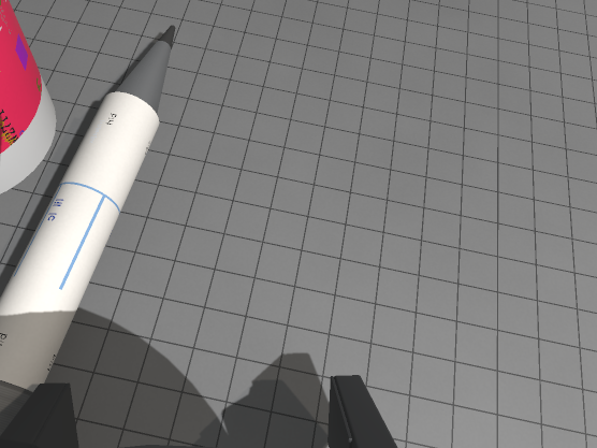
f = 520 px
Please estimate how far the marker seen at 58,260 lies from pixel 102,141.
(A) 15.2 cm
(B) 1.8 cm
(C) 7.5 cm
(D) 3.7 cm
(D)
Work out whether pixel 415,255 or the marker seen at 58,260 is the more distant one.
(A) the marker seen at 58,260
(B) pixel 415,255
(B)
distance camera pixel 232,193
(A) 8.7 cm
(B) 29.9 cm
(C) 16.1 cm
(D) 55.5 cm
(C)
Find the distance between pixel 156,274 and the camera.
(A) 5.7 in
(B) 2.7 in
(A)
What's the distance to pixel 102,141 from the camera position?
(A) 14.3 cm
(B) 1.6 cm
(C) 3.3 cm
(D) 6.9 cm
(A)
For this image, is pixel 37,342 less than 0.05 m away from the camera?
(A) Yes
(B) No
(B)
